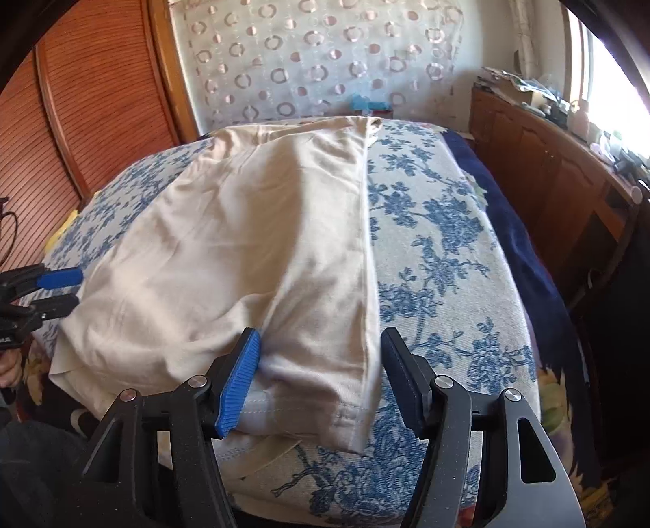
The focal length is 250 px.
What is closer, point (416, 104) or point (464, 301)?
point (464, 301)

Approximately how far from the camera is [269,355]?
0.350 feet

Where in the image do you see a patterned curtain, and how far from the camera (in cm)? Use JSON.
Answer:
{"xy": [317, 57], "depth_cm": 143.3}

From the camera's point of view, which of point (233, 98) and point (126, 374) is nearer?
point (126, 374)

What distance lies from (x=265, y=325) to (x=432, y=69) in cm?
215.9

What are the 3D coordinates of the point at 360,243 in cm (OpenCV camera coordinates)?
(2.4, -1.5, 14.0)

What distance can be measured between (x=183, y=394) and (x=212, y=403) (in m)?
0.010

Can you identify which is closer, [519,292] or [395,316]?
[395,316]

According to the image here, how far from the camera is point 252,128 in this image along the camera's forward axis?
320mm

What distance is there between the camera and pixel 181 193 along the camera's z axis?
24.5 cm

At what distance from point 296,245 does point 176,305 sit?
0.263 ft

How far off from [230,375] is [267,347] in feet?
0.103

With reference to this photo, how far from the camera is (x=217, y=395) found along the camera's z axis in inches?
2.70

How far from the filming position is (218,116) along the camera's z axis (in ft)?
6.197

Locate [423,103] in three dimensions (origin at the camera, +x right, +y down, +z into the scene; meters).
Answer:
(0.844, -1.326, 1.552)

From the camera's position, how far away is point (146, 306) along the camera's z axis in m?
0.122

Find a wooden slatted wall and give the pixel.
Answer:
(81, 102)

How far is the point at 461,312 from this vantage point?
5.07 inches

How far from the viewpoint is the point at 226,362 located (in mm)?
86
